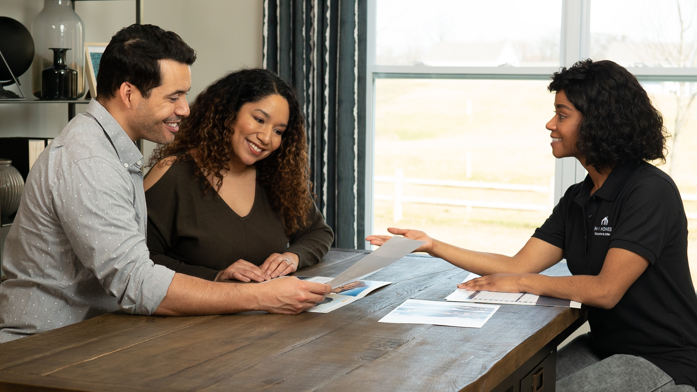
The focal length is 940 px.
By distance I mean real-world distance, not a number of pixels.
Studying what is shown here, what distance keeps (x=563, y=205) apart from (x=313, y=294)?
1025 millimetres

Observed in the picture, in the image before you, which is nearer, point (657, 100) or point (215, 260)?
point (215, 260)

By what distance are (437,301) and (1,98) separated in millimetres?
1650

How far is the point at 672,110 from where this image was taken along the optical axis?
423 centimetres

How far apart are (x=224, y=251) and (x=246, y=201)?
204 mm

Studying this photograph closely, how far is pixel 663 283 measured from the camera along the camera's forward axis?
8.00ft

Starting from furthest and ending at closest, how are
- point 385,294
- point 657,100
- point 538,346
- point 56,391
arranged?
point 657,100, point 385,294, point 538,346, point 56,391

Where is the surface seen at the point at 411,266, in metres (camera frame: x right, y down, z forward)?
(0.19, 0.22, 2.90)

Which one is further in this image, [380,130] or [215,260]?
[380,130]

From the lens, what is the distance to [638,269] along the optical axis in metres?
2.34

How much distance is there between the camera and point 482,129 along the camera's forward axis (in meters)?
4.54

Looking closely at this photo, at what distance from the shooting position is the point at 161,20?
464 centimetres

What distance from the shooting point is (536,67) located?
173 inches

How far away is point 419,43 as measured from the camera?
15.1ft

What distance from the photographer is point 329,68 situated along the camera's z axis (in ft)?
14.8

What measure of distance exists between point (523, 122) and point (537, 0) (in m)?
0.56

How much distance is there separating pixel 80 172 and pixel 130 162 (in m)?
0.24

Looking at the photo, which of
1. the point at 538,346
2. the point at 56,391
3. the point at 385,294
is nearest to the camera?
the point at 56,391

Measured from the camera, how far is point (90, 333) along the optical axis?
189 centimetres

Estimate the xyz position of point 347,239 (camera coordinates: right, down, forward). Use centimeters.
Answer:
(-1, 21, 450)

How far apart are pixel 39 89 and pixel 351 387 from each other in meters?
2.41

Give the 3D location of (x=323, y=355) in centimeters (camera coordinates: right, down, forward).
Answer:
(-5, 29, 172)

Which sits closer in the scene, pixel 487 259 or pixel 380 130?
pixel 487 259
